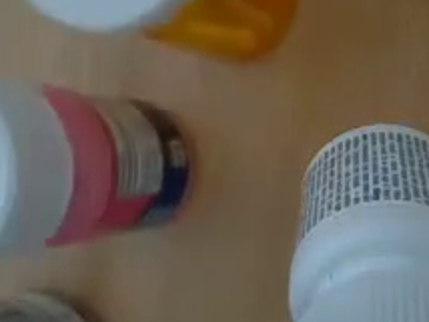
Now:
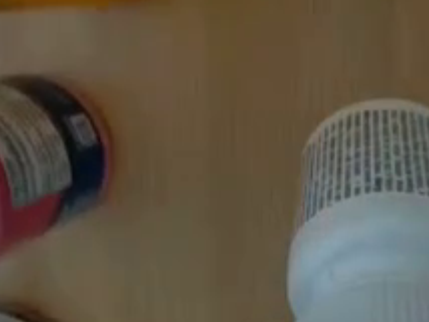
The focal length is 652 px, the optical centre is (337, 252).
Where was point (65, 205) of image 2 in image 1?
[149, 210]
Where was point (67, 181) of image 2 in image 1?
[157, 188]
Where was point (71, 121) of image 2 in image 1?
[171, 143]
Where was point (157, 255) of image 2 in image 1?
[209, 274]
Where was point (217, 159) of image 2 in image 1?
[281, 199]
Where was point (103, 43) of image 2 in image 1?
[208, 88]
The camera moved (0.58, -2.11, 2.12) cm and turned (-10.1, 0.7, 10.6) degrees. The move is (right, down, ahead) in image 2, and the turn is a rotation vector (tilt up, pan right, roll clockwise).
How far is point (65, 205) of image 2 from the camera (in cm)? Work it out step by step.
In image 1: (149, 210)
Lens distortion: small
With the camera's turn undone = (149, 210) rotated by (10.1, -0.7, -10.6) degrees = (121, 130)
Disparity in y = 130 - 205 = -75 px
Pixels from centre = 130 - 252 = -122 px
Depth = (focal length * move down - pixels from centre * move ahead) / disparity = (652 * (-2.11) - (-122) * 2.12) / (-75) = (-1375.72 - (-258.64)) / (-75) = -1117.08 / (-75) = 14.9 cm
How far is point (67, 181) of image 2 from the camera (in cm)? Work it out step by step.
In image 1: (157, 188)
Lens distortion: small
With the camera's turn undone = (157, 188) rotated by (10.1, -0.7, -10.6) degrees = (123, 106)
Disparity in y = 106 - 181 = -75 px
Pixels from centre = 106 - 252 = -146 px
Depth = (focal length * move down - pixels from centre * move ahead) / disparity = (652 * (-2.11) - (-146) * 2.12) / (-75) = (-1375.72 - (-309.52)) / (-75) = -1066.2 / (-75) = 14.2 cm
